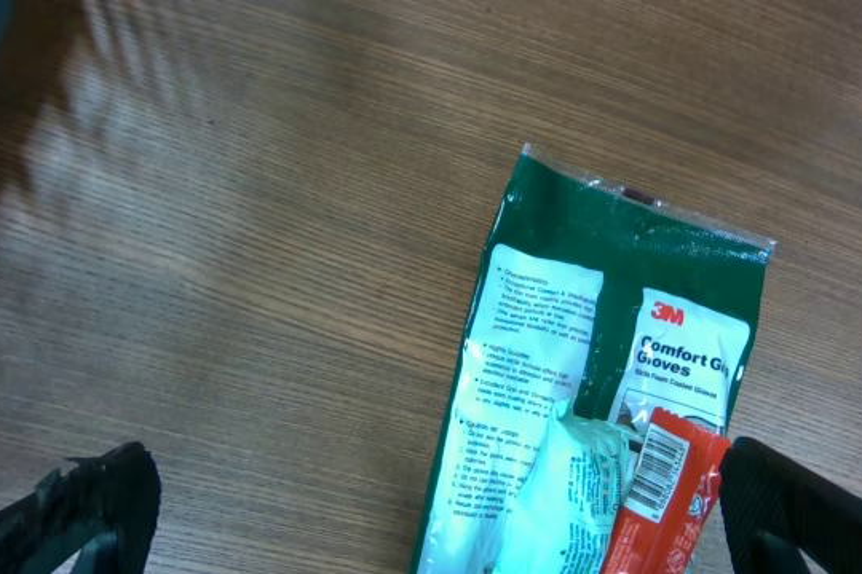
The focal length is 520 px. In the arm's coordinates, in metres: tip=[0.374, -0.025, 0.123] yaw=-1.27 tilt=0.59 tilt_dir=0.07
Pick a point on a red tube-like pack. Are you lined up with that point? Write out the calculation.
Red tube-like pack: pixel (676, 488)
Where the gripper would land: (402, 400)
Error right in the image ~ 0.096 m
Error up in the image ~ -0.027 m
Image right, in the arm's axes = (cos(yaw), sin(yaw)) = (cos(-1.27), sin(-1.27)) = (0.296, -0.955)
Image up, in the arm's axes = (-sin(yaw), cos(yaw)) = (0.955, 0.296)
Move = error right * image right + error up * image up = 0.096 * (0.296, -0.955) + (-0.027) * (0.955, 0.296) = (0.003, -0.100) m
New position = tip + move = (0.374, -0.025) + (0.003, -0.100) = (0.377, -0.125) m
Distance to move = sqrt(0.003**2 + (-0.100)**2) = 0.100 m
Lined up (within 0.02 m)? 0.100 >= 0.02, so no
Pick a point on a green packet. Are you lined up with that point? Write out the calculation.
Green packet: pixel (612, 324)
Where the gripper would land: (402, 400)
Error right in the image ~ 0.090 m
Error up in the image ~ 0.035 m
Image right, in the arm's axes = (cos(yaw), sin(yaw)) = (cos(-1.27), sin(-1.27)) = (0.296, -0.955)
Image up, in the arm's axes = (-sin(yaw), cos(yaw)) = (0.955, 0.296)
Move = error right * image right + error up * image up = 0.090 * (0.296, -0.955) + 0.035 * (0.955, 0.296) = (0.060, -0.076) m
New position = tip + move = (0.374, -0.025) + (0.060, -0.076) = (0.434, -0.101) m
Distance to move = sqrt(0.060**2 + (-0.076)**2) = 0.097 m
Lined up (within 0.02 m)? 0.097 >= 0.02, so no
